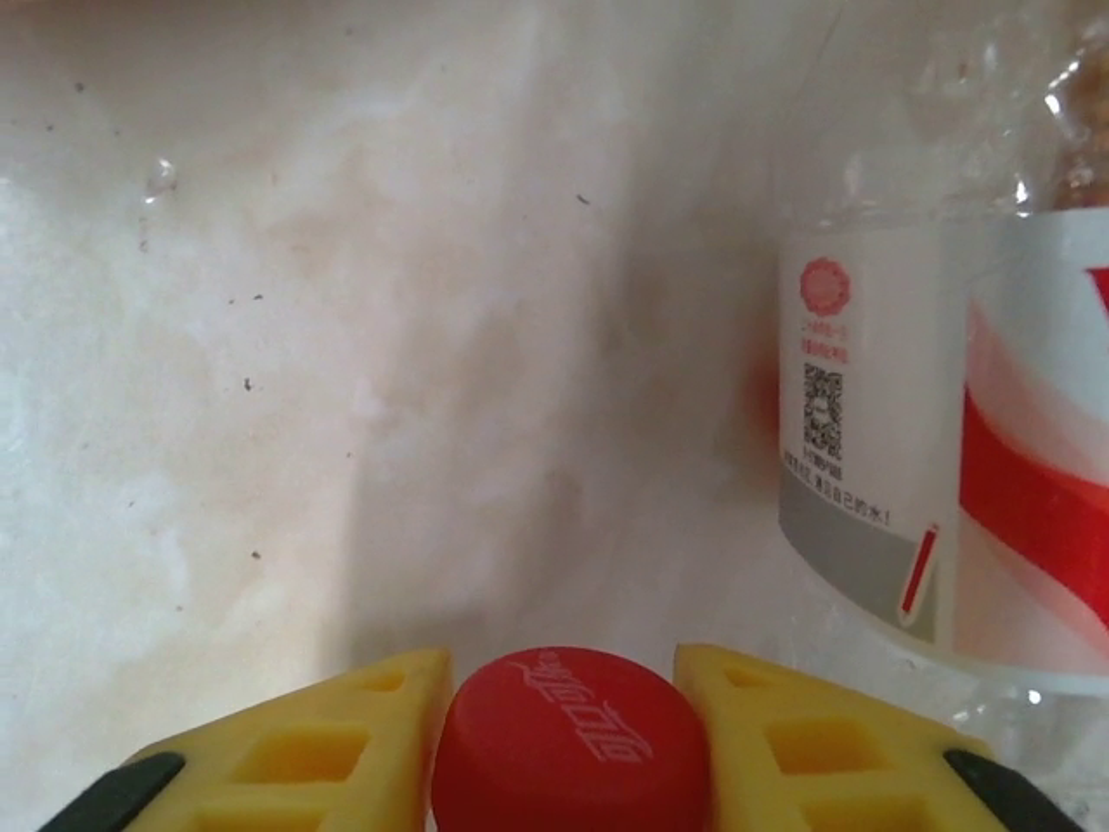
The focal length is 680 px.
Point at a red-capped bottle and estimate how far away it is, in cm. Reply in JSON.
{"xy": [572, 749], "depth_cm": 7.1}
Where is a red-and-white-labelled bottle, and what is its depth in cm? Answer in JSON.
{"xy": [971, 451], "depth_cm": 6.8}
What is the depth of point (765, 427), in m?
0.118
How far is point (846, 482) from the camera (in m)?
0.080
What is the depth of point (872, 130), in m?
0.114
